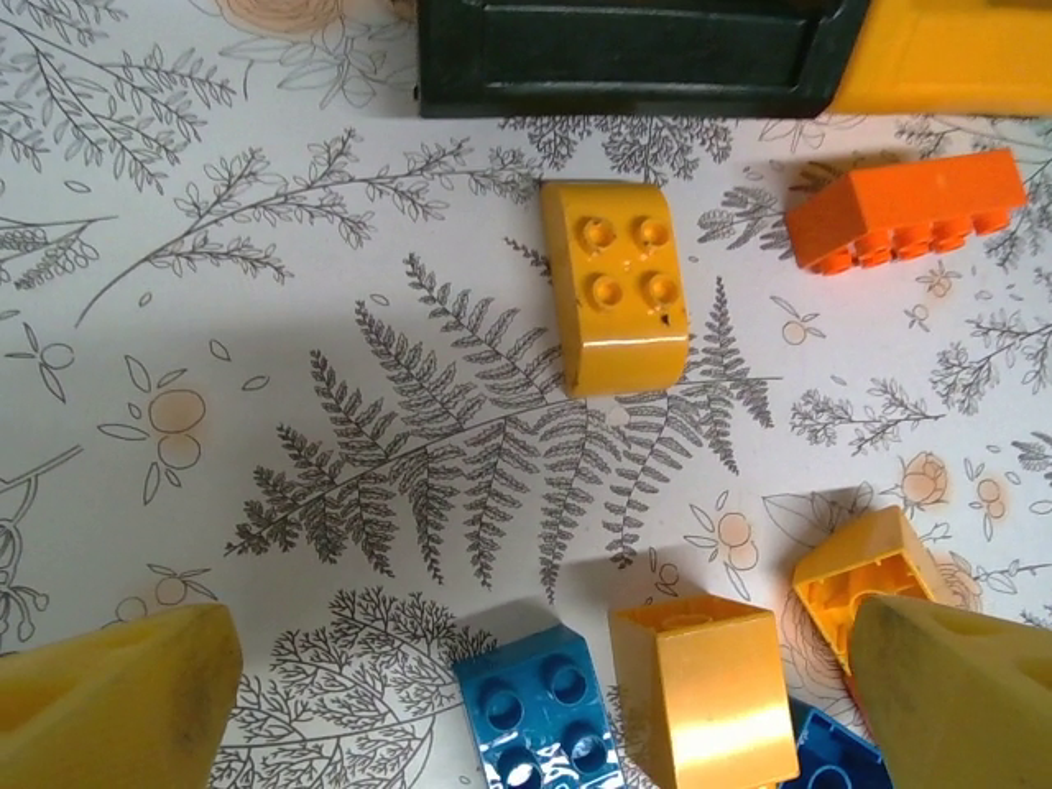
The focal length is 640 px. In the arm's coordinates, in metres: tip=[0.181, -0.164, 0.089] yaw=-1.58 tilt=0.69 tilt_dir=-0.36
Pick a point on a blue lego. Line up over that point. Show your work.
Blue lego: at (535, 715)
Spot straight below the gripper: (462, 581)
Gap right in the picture ≈ 0.014 m
Gap up in the picture ≈ -0.029 m
Picture right, in the arm's axes = (cos(yaw), sin(yaw)) = (cos(-1.58), sin(-1.58)) = (-0.009, -1.000)
Picture up, in the arm's axes = (-sin(yaw), cos(yaw)) = (1.000, -0.009)
Move = gap right * picture right + gap up * picture up = 0.014 * (-0.009, -1.000) + (-0.029) * (1.000, -0.009) = (-0.029, -0.014) m
Goal = tip + move = (0.181, -0.164) + (-0.029, -0.014) = (0.152, -0.178) m
Distance to move = sqrt((-0.029)^2 + (-0.014)^2) = 0.032 m
Lined up before the move (within 0.02 m)? 0.032 >= 0.02, so no
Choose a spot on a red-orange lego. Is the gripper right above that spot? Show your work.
Red-orange lego: at (904, 204)
Spot straight below the gripper: (462, 581)
Gap right in the picture ≈ 0.125 m
Gap up in the picture ≈ 0.104 m
Picture right, in the arm's axes = (cos(yaw), sin(yaw)) = (cos(-1.58), sin(-1.58)) = (-0.009, -1.000)
Picture up, in the arm's axes = (-sin(yaw), cos(yaw)) = (1.000, -0.009)
Move = gap right * picture right + gap up * picture up = 0.125 * (-0.009, -1.000) + 0.104 * (1.000, -0.009) = (0.103, -0.126) m
Goal = tip + move = (0.181, -0.164) + (0.103, -0.126) = (0.284, -0.290) m
Distance to move = sqrt(0.103^2 + (-0.126)^2) = 0.163 m
Lined up (within 0.02 m)? 0.163 >= 0.02, so no
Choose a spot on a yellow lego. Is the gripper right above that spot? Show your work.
Yellow lego: at (699, 692)
Spot straight below the gripper: (462, 581)
Gap right in the picture ≈ 0.050 m
Gap up in the picture ≈ -0.024 m
Picture right, in the arm's axes = (cos(yaw), sin(yaw)) = (cos(-1.58), sin(-1.58)) = (-0.009, -1.000)
Picture up, in the arm's axes = (-sin(yaw), cos(yaw)) = (1.000, -0.009)
Move = gap right * picture right + gap up * picture up = 0.050 * (-0.009, -1.000) + (-0.024) * (1.000, -0.009) = (-0.024, -0.050) m
Goal = tip + move = (0.181, -0.164) + (-0.024, -0.050) = (0.157, -0.214) m
Distance to move = sqrt((-0.024)^2 + (-0.050)^2) = 0.055 m
Lined up (within 0.02 m)? 0.055 >= 0.02, so no
